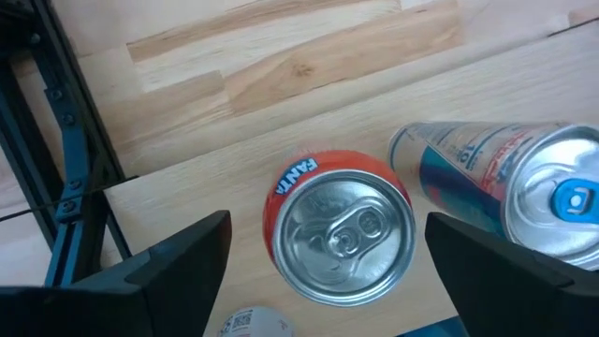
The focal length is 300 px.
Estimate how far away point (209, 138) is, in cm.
27.1
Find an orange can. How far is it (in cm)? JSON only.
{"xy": [339, 233], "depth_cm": 11.3}
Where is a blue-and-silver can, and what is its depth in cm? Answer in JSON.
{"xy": [506, 187], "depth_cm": 10.6}
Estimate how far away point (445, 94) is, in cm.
22.8
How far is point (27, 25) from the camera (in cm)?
22.8
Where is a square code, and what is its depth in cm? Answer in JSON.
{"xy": [245, 322], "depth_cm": 22.7}
